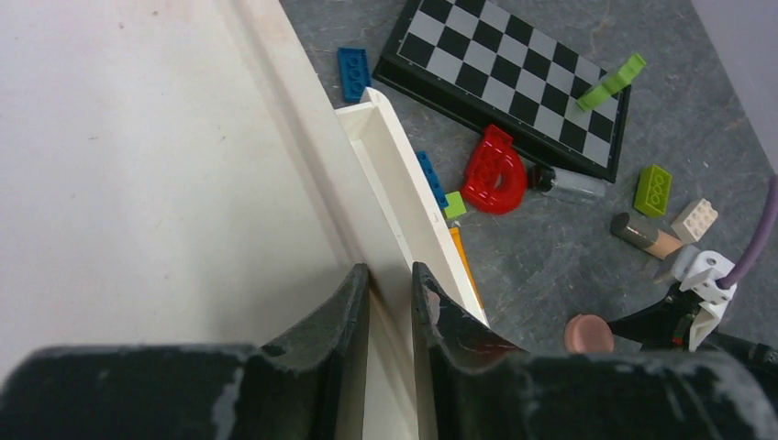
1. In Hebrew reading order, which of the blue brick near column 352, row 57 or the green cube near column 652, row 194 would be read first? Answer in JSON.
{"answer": "the green cube"}
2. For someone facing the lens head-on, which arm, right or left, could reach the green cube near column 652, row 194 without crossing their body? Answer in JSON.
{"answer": "left"}
